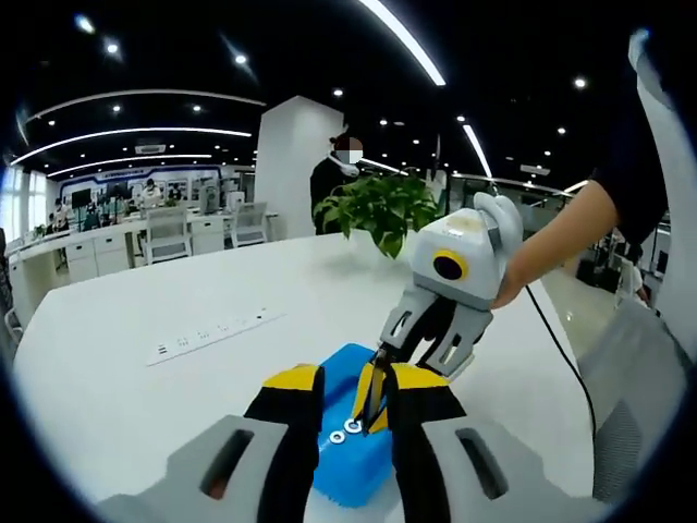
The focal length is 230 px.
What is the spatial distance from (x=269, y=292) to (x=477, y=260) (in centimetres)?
48.9

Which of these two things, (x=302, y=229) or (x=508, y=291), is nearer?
(x=508, y=291)

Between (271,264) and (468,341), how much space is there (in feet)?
2.286

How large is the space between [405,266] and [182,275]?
764 mm

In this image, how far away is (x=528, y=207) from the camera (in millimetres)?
4442

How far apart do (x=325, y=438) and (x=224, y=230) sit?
2918mm

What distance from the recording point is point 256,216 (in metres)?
2.719

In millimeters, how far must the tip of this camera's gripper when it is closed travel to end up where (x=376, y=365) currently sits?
60

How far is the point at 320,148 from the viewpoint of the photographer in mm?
3283

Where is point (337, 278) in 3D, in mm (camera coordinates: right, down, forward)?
(-47, 46, 660)

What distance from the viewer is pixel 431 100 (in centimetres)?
291.4

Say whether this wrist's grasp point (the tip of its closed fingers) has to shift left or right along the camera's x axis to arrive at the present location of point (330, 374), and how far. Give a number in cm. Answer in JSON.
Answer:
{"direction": "left", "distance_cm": 3.0}

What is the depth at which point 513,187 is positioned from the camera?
15.085 feet

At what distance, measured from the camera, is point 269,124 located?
3166 millimetres

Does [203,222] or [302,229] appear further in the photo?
[302,229]

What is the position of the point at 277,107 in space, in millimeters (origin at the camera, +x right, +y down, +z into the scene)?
(-1264, -2562, 3025)

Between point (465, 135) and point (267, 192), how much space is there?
4.027m

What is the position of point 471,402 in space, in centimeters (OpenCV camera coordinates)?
(15.1, 18.0, 22.6)

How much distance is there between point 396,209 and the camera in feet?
2.010

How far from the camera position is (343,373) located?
26.2 cm

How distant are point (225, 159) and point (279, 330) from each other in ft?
19.807

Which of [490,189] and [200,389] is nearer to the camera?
[200,389]

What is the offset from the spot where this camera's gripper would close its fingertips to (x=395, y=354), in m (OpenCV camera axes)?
(0.030, 0.016, 0.057)

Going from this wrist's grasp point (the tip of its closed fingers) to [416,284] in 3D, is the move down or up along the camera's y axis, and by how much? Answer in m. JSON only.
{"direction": "up", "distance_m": 0.038}

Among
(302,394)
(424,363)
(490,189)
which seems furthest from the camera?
(490,189)

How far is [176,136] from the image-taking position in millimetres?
3421

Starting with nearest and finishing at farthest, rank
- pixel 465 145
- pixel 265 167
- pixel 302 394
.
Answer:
pixel 302 394
pixel 265 167
pixel 465 145
